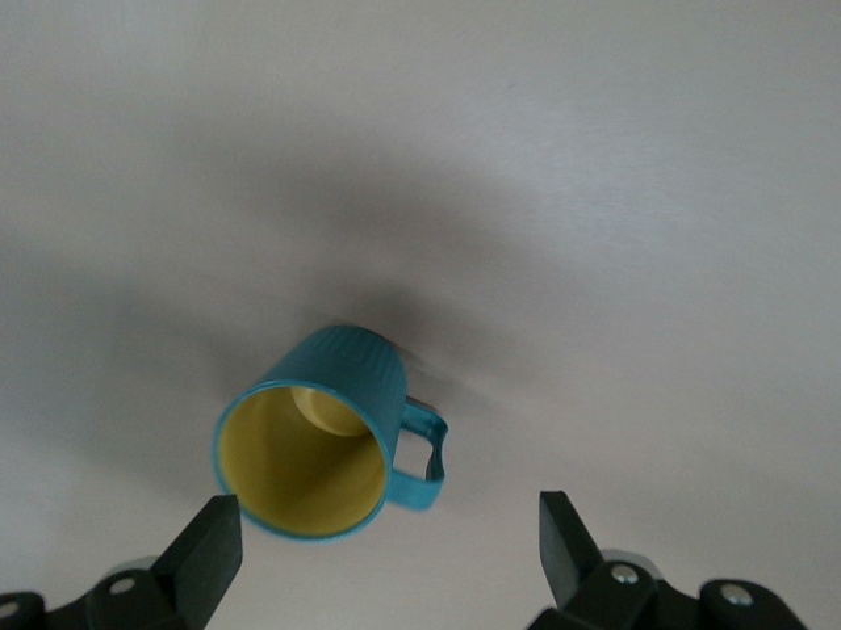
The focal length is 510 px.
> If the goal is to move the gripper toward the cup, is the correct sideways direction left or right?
left
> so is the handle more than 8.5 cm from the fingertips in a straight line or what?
yep
